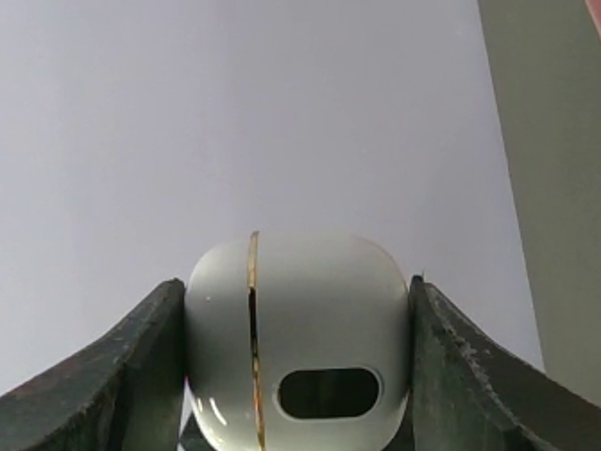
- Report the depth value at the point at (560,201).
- ~23.4 inches
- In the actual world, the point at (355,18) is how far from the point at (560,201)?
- ~12.5 inches
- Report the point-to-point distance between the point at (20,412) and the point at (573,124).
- ~21.1 inches
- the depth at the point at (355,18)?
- ~30.3 inches
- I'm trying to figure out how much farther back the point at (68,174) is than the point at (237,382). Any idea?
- ~24.0 inches
